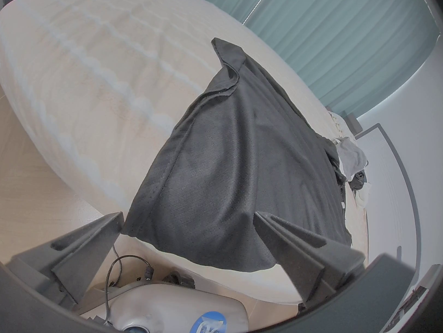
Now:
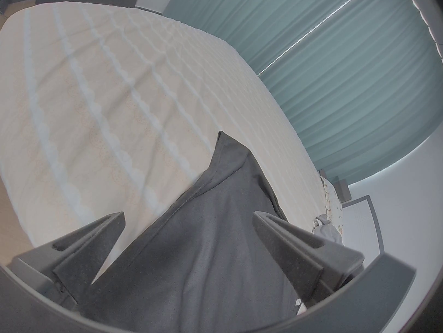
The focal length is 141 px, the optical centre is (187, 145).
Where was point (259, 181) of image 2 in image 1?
[265, 79]
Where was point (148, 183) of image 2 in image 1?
[162, 59]
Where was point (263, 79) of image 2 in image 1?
[249, 27]
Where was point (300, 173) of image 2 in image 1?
[306, 97]
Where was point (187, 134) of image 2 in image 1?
[186, 39]
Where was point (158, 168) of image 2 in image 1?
[168, 52]
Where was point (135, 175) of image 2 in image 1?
[148, 54]
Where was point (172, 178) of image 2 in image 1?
[183, 59]
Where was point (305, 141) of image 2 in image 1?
[305, 79]
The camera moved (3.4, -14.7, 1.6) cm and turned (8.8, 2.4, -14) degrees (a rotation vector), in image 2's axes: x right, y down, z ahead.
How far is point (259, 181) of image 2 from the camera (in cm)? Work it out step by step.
In image 1: (265, 79)
Lens distortion: too large to triangulate
Depth by eye ≈ 30.2 cm
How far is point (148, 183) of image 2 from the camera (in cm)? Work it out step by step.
In image 1: (162, 59)
Lens distortion: too large to triangulate
Depth by eye ≈ 17.7 cm
